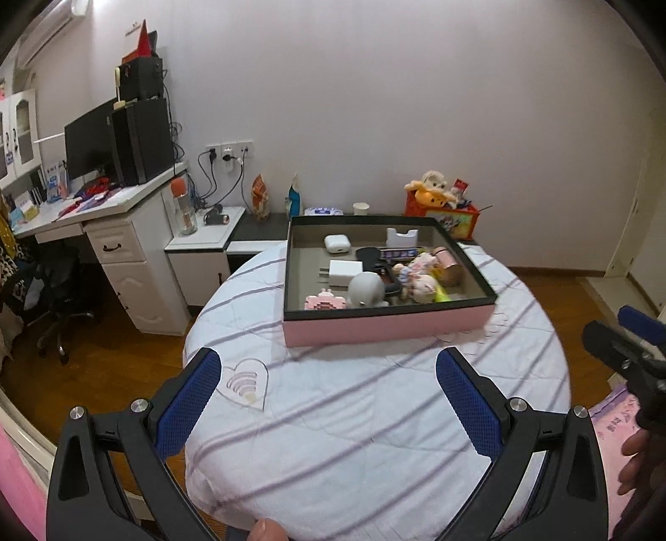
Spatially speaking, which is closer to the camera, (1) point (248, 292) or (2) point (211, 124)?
(1) point (248, 292)

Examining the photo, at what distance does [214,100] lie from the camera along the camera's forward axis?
0.96 meters

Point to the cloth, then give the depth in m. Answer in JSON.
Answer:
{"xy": [244, 383], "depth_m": 0.256}

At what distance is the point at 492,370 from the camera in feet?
0.89

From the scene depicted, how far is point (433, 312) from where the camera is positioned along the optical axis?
0.30m

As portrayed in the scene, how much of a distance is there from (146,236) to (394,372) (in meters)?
1.02

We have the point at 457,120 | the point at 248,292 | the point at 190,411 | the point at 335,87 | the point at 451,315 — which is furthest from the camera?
the point at 457,120

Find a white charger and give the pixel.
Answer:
(345,272)

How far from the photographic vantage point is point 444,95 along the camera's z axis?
978 mm

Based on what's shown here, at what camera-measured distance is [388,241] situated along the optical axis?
1.424ft

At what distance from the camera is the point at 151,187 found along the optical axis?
2.785 feet

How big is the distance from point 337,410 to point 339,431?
2.5cm

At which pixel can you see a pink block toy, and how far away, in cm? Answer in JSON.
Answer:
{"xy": [325, 301], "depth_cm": 33.0}

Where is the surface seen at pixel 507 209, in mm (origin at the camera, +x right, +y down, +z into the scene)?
(1109, -387, 1347)

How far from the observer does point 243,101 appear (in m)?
0.98

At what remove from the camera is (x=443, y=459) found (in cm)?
18.9

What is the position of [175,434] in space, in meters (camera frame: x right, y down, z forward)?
(-0.052, 0.055, 0.062)

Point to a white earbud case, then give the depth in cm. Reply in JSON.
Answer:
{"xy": [336, 243], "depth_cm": 45.7}

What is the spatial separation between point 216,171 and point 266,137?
313mm

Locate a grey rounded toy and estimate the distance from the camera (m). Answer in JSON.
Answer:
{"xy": [366, 288], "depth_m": 0.306}

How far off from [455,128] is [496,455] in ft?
4.65

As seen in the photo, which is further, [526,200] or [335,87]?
[526,200]
